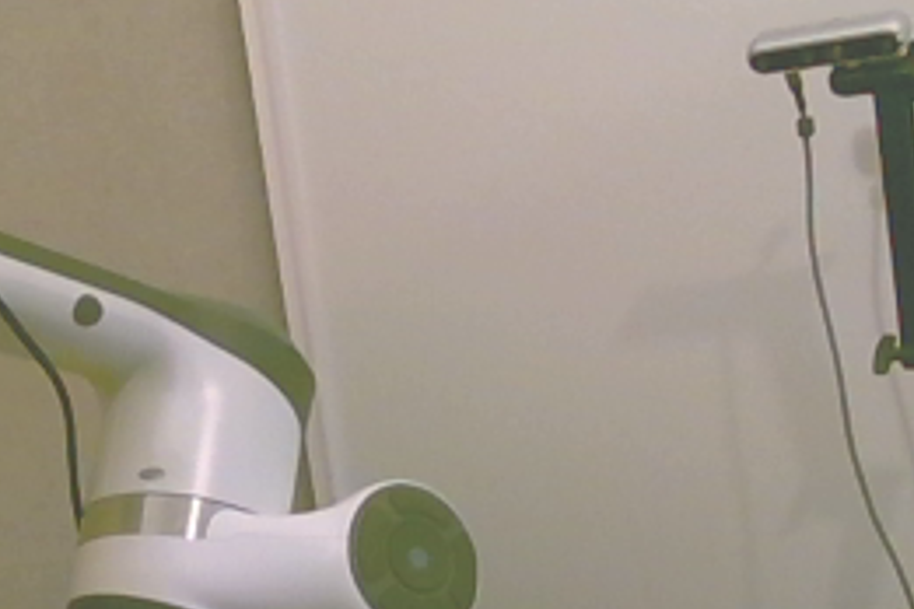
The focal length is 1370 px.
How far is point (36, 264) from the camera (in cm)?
57.1
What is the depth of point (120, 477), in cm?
60.7
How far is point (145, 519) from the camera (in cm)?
59.2
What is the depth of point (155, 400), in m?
0.62
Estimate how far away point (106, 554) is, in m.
0.59
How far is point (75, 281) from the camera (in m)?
0.58
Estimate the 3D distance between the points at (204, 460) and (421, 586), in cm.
11.1
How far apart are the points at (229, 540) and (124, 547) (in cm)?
4.5
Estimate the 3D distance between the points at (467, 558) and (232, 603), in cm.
10.5
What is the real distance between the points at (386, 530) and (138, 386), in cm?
13.4
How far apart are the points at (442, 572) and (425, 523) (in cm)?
2.3
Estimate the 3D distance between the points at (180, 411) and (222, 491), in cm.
4.2
